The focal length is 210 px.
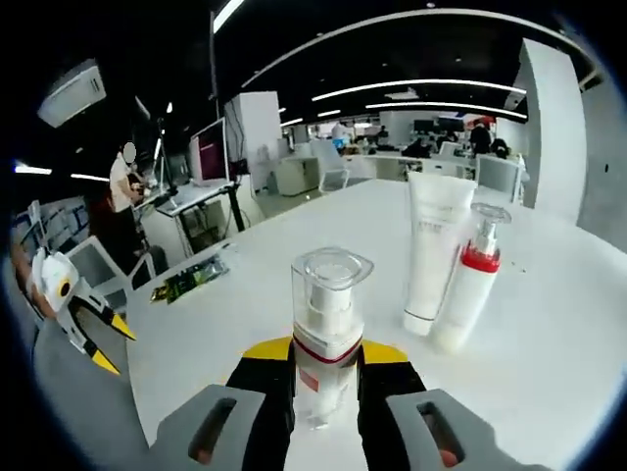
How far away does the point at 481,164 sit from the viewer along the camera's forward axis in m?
1.26

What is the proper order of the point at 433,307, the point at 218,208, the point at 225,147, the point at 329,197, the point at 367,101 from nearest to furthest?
the point at 433,307 < the point at 225,147 < the point at 329,197 < the point at 218,208 < the point at 367,101

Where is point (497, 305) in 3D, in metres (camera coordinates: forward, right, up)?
(0.227, 0.262, -0.091)

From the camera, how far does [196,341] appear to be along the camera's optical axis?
9.23 inches

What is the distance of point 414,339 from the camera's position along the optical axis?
21.9cm

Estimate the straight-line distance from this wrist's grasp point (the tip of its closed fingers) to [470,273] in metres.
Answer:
0.12

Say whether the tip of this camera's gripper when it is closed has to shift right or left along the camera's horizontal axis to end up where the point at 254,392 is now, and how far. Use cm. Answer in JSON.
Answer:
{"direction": "left", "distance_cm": 3.6}

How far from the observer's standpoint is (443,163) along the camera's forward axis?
69.99 inches

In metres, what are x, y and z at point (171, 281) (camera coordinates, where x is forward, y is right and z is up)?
(0.374, -0.352, -0.080)

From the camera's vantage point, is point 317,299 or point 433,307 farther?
point 433,307

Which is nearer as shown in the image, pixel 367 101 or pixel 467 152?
pixel 467 152

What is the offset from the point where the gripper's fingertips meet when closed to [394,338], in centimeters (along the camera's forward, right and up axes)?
(9.9, 7.2, -5.7)

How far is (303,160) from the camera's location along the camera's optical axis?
340.0cm

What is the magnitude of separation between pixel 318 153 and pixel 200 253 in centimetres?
198.7

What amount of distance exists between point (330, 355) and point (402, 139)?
5.49 metres

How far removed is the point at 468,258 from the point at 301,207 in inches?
24.73

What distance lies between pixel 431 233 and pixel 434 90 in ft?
18.71

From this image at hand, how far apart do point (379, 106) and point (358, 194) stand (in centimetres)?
518.8

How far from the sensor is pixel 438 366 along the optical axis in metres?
0.18

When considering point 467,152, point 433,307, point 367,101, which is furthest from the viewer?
point 367,101

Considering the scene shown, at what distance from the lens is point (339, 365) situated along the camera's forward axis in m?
0.09

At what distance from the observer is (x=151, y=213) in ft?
3.99

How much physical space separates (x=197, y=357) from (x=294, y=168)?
3.62 meters

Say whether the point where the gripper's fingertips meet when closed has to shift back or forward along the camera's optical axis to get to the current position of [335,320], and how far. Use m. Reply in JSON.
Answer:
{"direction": "back", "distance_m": 0.048}

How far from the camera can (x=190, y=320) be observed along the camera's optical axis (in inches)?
10.74

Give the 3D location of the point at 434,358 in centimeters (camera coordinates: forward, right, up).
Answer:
(18.8, 12.4, -12.9)

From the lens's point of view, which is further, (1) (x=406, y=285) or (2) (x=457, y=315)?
(1) (x=406, y=285)
